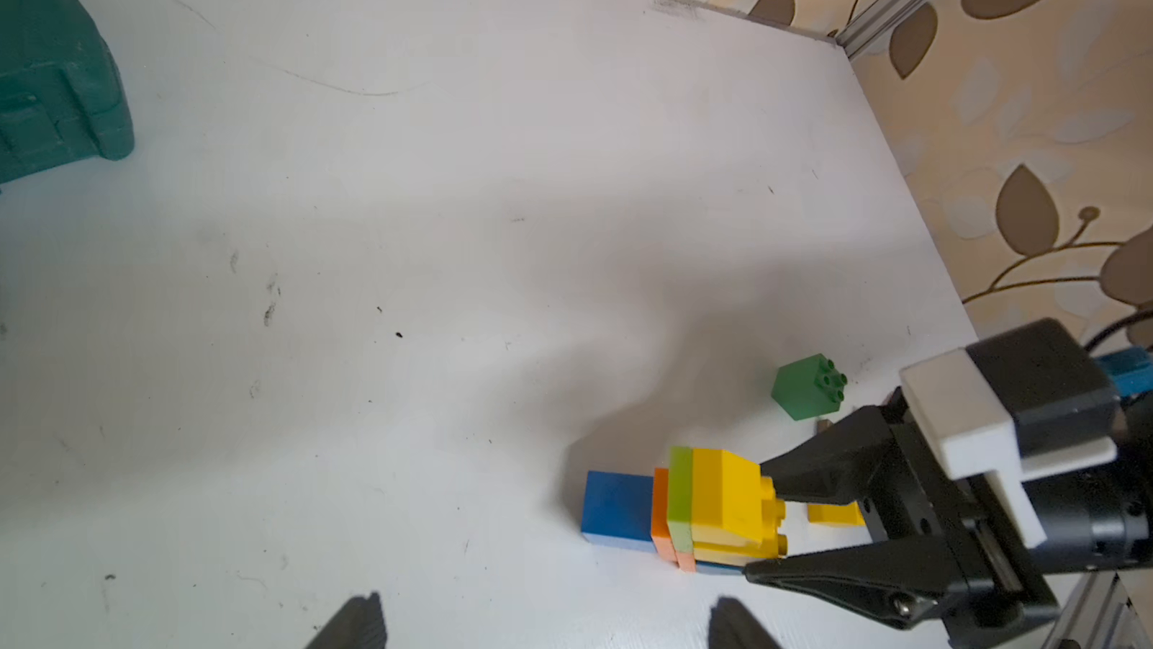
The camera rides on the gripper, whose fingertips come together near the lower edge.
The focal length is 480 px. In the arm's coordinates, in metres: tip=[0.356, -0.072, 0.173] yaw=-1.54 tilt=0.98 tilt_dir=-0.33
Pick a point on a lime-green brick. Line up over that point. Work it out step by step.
Lime-green brick: pixel (679, 460)
Spot straight below the gripper: (388, 596)
Gap right in the picture ~ 0.110 m
Gap up in the picture ~ 0.055 m
Picture right, in the arm's axes = (cos(yaw), sin(yaw)) = (cos(-1.54), sin(-1.54)) = (0.031, -1.000)
Picture up, in the arm's axes = (-sin(yaw), cos(yaw)) = (1.000, 0.031)
Move = gap right * picture right + gap up * picture up = 0.110 * (0.031, -1.000) + 0.055 * (1.000, 0.031) = (0.058, -0.108) m
Target = tip + move = (0.356, -0.072) + (0.058, -0.108) = (0.414, -0.180) m
Distance to move = sqrt(0.058**2 + (-0.108)**2) = 0.123 m
Lined up to begin with (within 0.02 m)? 0.123 >= 0.02, so no
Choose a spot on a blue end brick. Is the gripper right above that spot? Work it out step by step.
Blue end brick: pixel (617, 511)
Spot straight below the gripper: (388, 596)
Gap right in the picture ~ 0.112 m
Gap up in the picture ~ 0.039 m
Picture right, in the arm's axes = (cos(yaw), sin(yaw)) = (cos(-1.54), sin(-1.54)) = (0.031, -1.000)
Picture up, in the arm's axes = (-sin(yaw), cos(yaw)) = (1.000, 0.031)
Move = gap right * picture right + gap up * picture up = 0.112 * (0.031, -1.000) + 0.039 * (1.000, 0.031) = (0.042, -0.111) m
Target = tip + move = (0.356, -0.072) + (0.042, -0.111) = (0.398, -0.183) m
Distance to move = sqrt(0.042**2 + (-0.111)**2) = 0.119 m
Lined up (within 0.02 m)? 0.119 >= 0.02, so no
